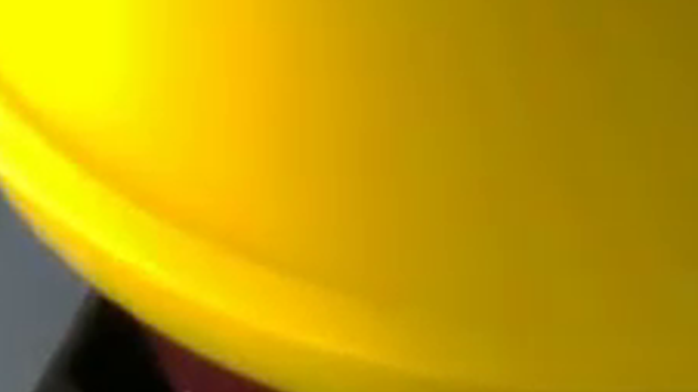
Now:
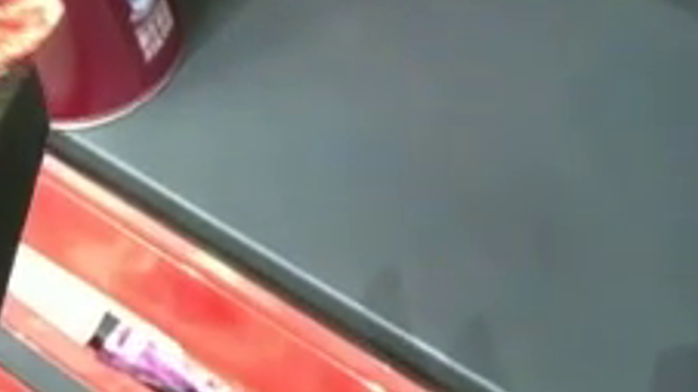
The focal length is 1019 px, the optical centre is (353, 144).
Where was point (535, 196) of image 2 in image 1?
out of view
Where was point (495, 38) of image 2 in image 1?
out of view
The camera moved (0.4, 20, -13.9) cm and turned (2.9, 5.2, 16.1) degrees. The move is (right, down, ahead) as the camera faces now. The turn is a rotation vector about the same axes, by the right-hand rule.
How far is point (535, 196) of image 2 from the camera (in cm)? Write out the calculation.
In image 1: out of view, so can't triangulate
Depth by eye ~ 28.4 cm
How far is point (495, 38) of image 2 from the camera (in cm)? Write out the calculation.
In image 1: out of view, so can't triangulate
Depth by eye ~ 31.3 cm
